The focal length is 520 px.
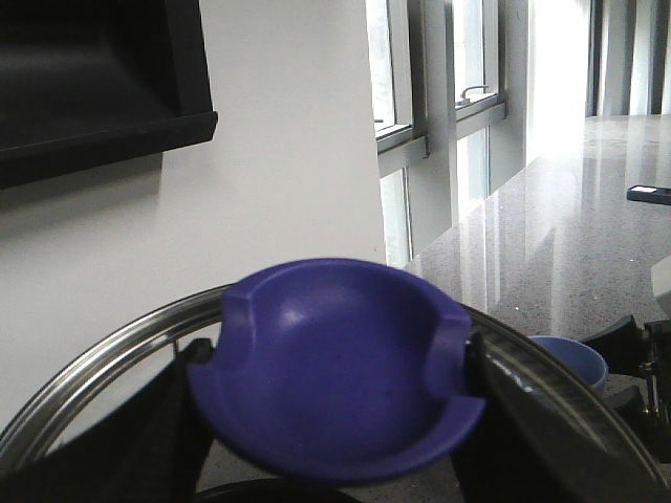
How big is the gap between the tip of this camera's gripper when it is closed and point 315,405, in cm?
1.2

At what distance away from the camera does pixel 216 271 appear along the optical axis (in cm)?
51.8

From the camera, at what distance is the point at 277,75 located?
570 mm

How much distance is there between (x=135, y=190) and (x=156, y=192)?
0.070 ft

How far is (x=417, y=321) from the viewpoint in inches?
4.62

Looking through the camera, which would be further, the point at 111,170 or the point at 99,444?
the point at 111,170

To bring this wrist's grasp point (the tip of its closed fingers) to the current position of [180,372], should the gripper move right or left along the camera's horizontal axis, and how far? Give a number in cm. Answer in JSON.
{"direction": "left", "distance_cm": 3.0}

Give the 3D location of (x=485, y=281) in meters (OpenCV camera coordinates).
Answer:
(0.240, 0.081, 0.831)

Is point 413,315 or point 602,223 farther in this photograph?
point 602,223

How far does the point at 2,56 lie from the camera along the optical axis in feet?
1.059

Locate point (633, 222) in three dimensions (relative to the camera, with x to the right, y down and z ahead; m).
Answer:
(0.579, -0.015, 1.015)

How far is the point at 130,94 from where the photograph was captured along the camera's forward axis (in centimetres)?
38.0

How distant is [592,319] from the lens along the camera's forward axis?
702 millimetres

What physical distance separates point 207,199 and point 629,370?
406 mm

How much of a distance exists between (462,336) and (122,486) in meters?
0.070

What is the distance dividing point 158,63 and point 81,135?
88mm

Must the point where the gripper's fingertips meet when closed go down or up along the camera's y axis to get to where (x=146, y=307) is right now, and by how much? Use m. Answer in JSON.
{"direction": "down", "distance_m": 0.034}

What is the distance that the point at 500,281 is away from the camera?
82.6cm

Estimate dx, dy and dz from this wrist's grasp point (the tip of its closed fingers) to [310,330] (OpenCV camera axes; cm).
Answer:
(-0.5, -1.0, 0.2)

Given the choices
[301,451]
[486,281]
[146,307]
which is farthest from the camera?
[486,281]

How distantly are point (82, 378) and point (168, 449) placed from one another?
0.111m

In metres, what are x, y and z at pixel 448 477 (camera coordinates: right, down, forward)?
(0.101, 0.222, 0.468)

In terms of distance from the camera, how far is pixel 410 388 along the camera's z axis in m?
0.106

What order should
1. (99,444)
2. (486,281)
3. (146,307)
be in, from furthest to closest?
(486,281), (146,307), (99,444)

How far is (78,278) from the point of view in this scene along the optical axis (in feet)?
1.290

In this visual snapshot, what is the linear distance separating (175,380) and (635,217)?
113.1 centimetres

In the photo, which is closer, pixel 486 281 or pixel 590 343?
pixel 590 343
